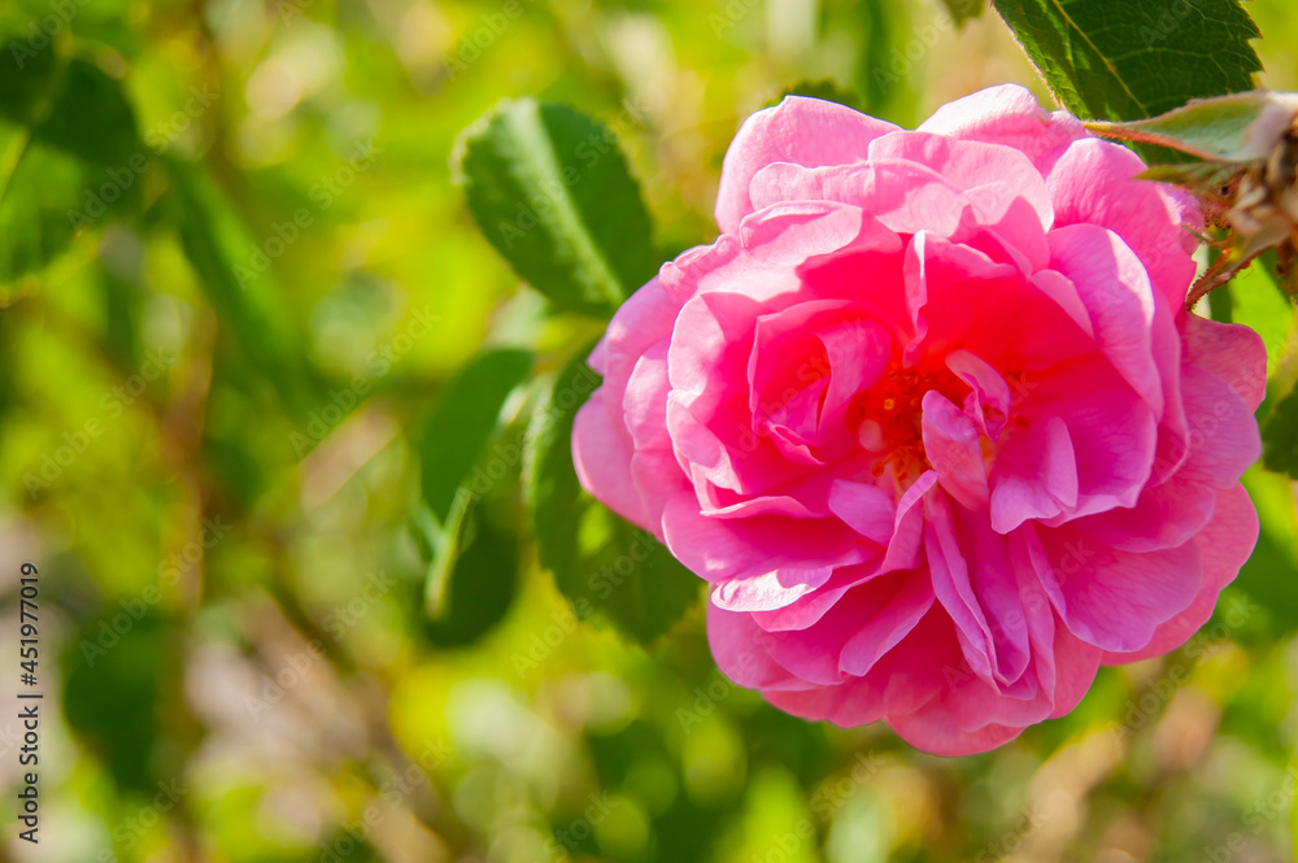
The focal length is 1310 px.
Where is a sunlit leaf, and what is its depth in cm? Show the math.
Position in the image: (238, 282)
Endpoints: (173, 160), (305, 412)
Apparent span = √((305 - 173)² + (412 - 160)²) = 284 px
Physical span ≈ 3.9 cm
Depth = focal length · physical span / apparent span = 1310 · 3.9 / 284 = 18.0 cm
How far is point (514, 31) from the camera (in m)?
0.225
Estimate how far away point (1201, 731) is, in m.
0.248
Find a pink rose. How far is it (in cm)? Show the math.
Position in the image: (931, 418)
Endpoints: (661, 273), (1227, 579)
Apparent span = √((1227 - 661)² + (579 - 273)²) = 643 px
Physical span ≈ 6.0 cm
Depth = focal length · physical span / apparent span = 1310 · 6.0 / 643 = 12.2 cm
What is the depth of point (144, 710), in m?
0.208
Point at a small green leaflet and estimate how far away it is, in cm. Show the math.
Position in the image: (595, 530)
Endpoints: (538, 405), (649, 641)
Apparent span = √((649 - 538)² + (641 - 405)²) = 261 px
Physical span ≈ 3.0 cm
Depth = focal length · physical span / apparent span = 1310 · 3.0 / 261 = 15.1 cm
